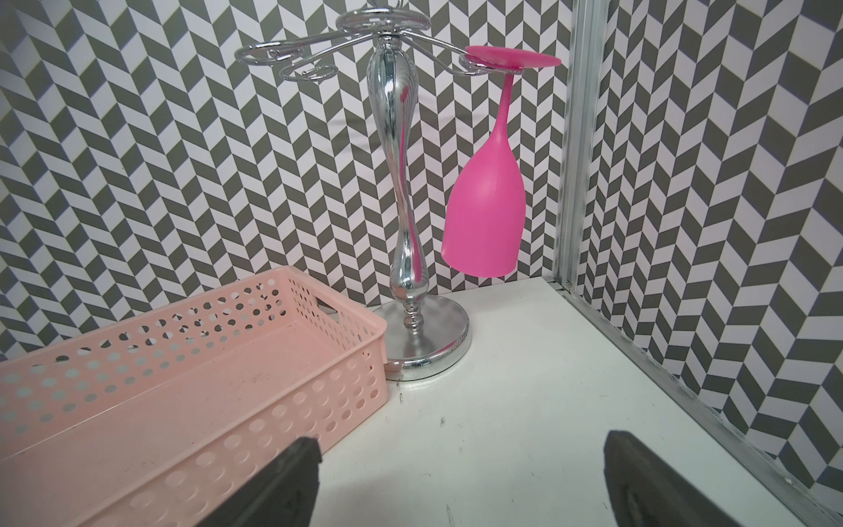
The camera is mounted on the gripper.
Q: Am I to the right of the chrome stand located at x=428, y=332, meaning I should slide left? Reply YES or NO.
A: YES
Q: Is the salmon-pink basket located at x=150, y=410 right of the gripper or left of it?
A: Left
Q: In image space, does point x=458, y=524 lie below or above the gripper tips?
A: Below
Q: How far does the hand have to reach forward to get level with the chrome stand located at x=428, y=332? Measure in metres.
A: 0.234 meters
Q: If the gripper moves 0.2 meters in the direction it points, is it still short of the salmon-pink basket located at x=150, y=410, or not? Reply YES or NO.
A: NO
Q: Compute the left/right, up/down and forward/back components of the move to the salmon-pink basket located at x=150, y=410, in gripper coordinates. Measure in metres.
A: Left by 0.312 meters / down by 0.168 meters / forward by 0.153 meters
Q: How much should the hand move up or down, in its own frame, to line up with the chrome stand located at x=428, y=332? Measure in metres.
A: Down by 0.133 meters
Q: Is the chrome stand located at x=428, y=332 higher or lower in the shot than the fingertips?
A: Higher
